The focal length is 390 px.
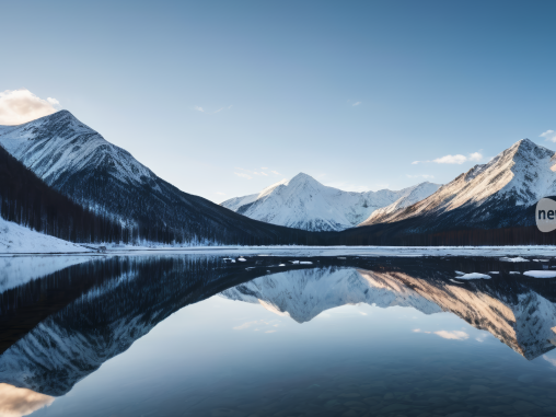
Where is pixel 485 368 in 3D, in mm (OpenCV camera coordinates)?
(7286, 5647, 12640)

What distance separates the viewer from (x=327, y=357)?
15251 mm

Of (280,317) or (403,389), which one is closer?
(403,389)

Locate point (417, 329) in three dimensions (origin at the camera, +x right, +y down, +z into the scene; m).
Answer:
(7.25, 6.32, 19.18)

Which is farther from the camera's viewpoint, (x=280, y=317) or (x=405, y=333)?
(x=280, y=317)

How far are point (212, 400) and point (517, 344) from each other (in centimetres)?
1286

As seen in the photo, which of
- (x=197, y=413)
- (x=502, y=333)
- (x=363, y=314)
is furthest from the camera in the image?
(x=363, y=314)

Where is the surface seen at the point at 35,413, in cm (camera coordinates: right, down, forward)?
(-615, 536, 1125)

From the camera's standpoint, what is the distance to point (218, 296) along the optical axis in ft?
112

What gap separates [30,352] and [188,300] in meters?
15.5

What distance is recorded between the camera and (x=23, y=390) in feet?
42.6

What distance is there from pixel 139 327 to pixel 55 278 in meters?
30.8

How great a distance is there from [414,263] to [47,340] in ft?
212

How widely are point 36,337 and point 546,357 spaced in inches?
842

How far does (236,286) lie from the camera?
41.1 metres

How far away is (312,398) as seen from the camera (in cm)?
1085

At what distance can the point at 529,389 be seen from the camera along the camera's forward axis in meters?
10.5

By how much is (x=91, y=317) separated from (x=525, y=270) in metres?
51.5

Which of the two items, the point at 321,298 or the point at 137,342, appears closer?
the point at 137,342

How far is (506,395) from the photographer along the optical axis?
10.0 meters

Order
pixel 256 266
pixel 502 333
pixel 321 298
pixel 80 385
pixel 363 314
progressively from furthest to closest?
pixel 256 266 > pixel 321 298 > pixel 363 314 > pixel 502 333 > pixel 80 385

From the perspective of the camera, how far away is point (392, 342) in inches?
677

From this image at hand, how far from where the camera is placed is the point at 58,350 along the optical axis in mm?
17325
